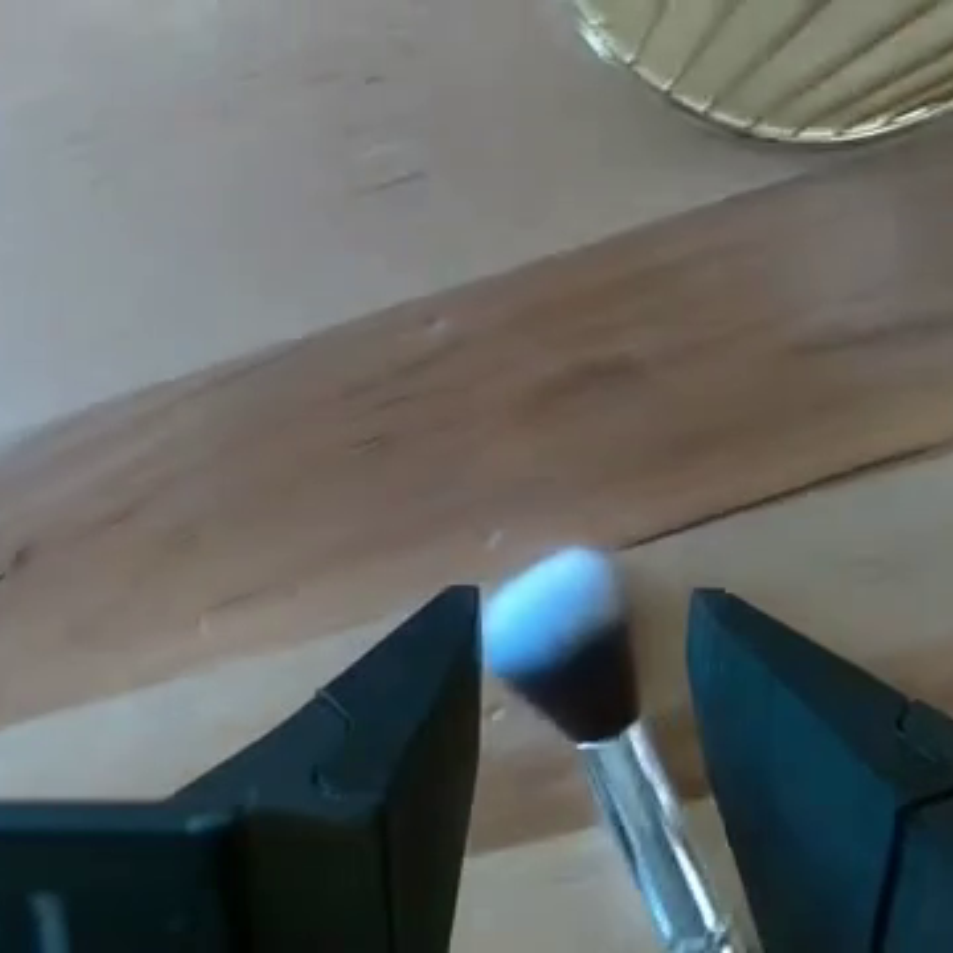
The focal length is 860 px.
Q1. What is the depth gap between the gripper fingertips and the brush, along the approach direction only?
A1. 1.8 cm

